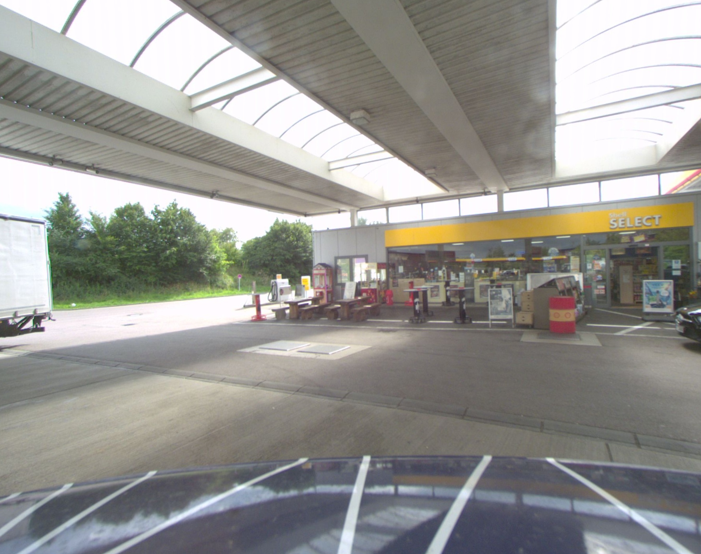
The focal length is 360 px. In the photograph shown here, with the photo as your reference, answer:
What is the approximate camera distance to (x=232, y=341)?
10.4 m

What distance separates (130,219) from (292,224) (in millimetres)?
16680

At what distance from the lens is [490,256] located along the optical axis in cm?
2486

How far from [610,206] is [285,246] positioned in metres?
33.0

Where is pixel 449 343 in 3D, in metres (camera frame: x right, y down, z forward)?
(2.45, 1.64, 8.71)

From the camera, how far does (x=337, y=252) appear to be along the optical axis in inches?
738

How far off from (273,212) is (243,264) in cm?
2565

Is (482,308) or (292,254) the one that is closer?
(482,308)

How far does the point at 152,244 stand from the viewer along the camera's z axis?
99.5ft

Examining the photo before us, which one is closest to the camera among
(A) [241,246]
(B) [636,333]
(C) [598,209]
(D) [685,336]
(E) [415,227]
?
(D) [685,336]

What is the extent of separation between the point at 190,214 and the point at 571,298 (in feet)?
110

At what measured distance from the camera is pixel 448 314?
13.8 metres

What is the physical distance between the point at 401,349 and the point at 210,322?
10.7m

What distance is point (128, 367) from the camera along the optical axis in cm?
774

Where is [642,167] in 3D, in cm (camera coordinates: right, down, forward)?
(996, -372, 1169)

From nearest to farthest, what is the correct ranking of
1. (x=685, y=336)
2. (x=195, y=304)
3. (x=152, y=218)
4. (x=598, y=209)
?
(x=685, y=336) → (x=598, y=209) → (x=195, y=304) → (x=152, y=218)

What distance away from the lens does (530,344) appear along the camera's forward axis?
808 cm

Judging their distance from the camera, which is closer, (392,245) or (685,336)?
(685,336)

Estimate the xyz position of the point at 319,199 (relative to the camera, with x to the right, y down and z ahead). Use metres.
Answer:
(-1.31, -3.28, 15.24)

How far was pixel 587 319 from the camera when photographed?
440 inches

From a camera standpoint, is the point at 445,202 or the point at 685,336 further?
the point at 445,202

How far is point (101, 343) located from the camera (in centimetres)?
1142

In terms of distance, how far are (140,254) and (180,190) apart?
61.0ft
